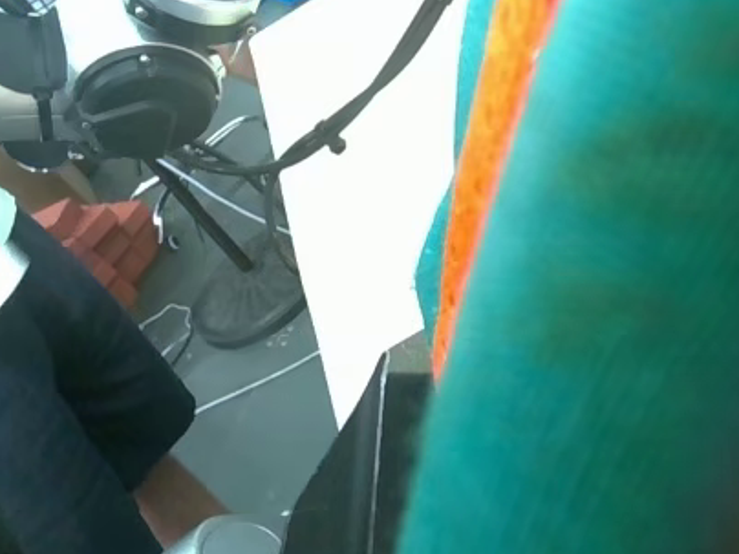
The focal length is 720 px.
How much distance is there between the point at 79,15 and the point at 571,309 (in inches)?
11.61

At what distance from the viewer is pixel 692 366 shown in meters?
0.065

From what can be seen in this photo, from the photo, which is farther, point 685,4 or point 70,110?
point 70,110

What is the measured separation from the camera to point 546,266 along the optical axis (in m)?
0.068

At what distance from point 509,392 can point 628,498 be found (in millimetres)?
15

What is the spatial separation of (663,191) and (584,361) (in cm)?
1.7

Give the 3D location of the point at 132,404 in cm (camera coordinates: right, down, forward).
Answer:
(-26.7, 14.6, 83.8)

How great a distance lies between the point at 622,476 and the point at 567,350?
0.50 inches

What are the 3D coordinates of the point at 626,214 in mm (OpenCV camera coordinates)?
(24, -6, 66)

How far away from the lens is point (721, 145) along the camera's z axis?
0.208 ft

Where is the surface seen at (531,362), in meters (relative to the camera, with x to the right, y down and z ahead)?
(0.015, 0.008, 0.068)

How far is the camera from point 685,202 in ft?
0.211

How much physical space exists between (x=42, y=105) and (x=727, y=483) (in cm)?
31.5

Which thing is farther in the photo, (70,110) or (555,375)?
(70,110)

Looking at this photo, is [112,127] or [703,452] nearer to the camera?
[703,452]

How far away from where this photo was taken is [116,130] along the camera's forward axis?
31.7 centimetres

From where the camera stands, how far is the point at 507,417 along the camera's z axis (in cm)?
6.8

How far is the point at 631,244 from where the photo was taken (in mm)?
65

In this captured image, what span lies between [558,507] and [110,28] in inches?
11.49

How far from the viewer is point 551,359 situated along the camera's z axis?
0.219 ft

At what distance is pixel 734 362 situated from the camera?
6.5 centimetres
